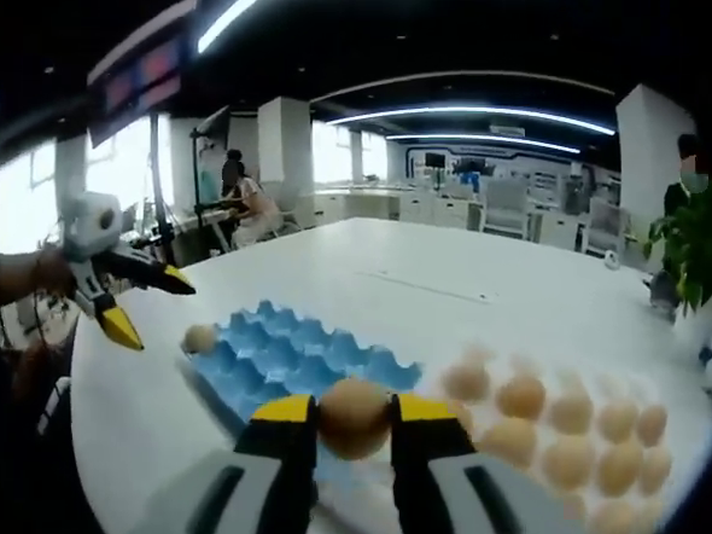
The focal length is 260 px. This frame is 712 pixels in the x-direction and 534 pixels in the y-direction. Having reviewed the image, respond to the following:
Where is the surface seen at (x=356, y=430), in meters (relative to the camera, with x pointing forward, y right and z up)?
(0.095, 0.000, -0.072)

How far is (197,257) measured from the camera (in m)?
1.861

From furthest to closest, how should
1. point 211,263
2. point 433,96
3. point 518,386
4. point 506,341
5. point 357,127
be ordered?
point 357,127 → point 433,96 → point 211,263 → point 506,341 → point 518,386

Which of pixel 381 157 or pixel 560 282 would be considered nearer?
pixel 560 282

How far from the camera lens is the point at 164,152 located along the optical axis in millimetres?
3022

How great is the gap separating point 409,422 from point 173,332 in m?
0.377

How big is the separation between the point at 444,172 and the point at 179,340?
6.020 meters

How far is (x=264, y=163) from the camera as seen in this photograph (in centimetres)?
405.5

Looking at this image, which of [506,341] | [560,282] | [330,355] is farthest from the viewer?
[560,282]

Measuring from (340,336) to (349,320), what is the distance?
88 mm

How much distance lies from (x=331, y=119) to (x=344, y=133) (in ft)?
2.052

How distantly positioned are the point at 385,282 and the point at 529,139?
667.0cm

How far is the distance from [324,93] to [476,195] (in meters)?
3.344

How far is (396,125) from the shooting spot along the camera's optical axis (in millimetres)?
5777

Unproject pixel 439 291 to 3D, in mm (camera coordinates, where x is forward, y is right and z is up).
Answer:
(426, 147, -43)

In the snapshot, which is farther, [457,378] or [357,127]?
[357,127]

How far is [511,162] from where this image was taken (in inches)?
216.28

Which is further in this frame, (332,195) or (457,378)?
(332,195)

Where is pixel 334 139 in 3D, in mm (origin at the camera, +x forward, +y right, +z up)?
(5542, -503, 3075)

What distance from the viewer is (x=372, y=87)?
3.622 metres

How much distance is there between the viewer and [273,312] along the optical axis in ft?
1.065

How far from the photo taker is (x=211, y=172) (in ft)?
5.103

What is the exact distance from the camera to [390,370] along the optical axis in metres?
0.223
